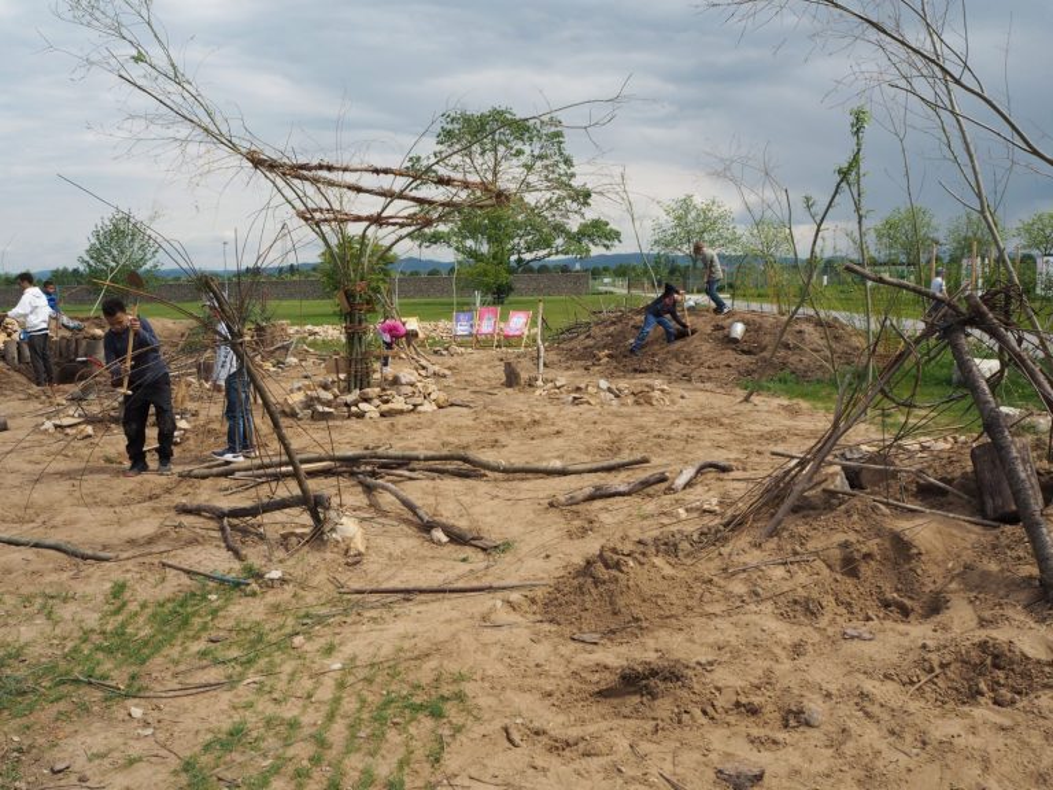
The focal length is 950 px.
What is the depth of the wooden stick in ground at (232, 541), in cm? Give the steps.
Edges: (220, 518), (240, 562)
Actual size ≈ 32.2 cm
Size in pixels = √((240 - 220)² + (562 - 518)²) = 48 px
Depth = focal length × actual size / size in pixels = 950 × 32.2 / 48 = 637.3 cm
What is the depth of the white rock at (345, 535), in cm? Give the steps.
Edges: (348, 514), (348, 555)
Actual size ≈ 27.7 cm
Size in pixels = 555 - 514 = 41 px
Depth = focal length × actual size / size in pixels = 950 × 27.7 / 41 = 641.8 cm
